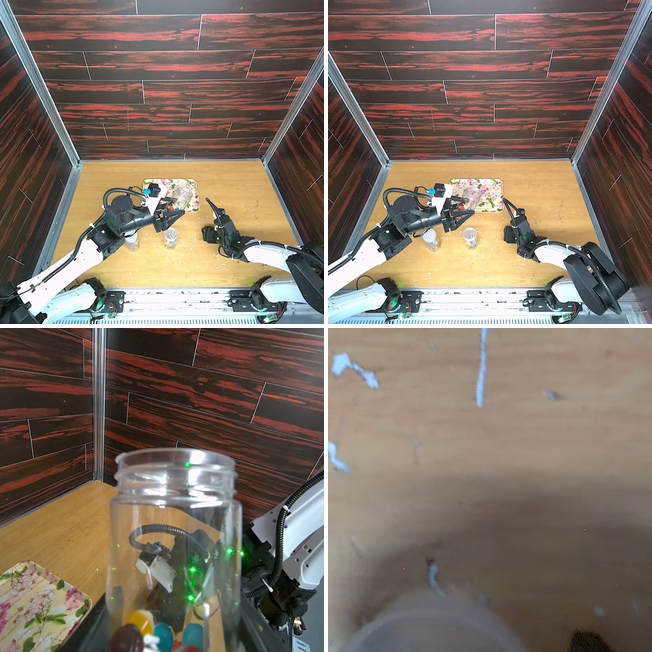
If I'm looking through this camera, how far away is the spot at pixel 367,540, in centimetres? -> 11.5
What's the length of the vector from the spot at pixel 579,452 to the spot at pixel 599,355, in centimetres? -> 2.3
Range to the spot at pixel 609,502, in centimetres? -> 11.0
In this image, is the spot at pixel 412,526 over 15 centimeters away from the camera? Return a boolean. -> false
